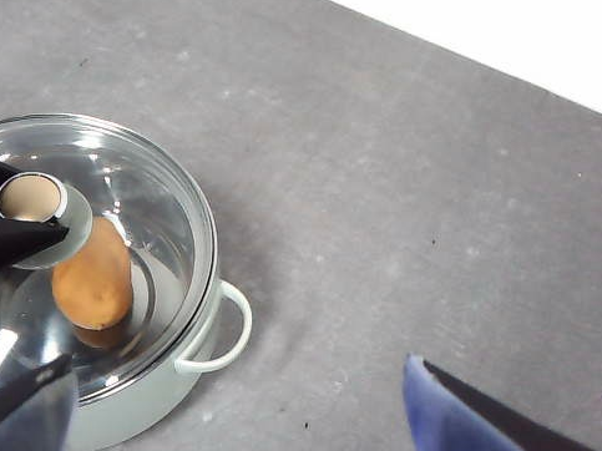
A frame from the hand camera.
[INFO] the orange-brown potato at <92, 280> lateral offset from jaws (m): 0.11 left
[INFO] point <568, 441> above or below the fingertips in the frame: below
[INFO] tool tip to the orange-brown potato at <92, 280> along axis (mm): 278
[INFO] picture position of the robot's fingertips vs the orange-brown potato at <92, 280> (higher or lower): lower
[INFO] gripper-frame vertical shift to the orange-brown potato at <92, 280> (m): 0.10 down
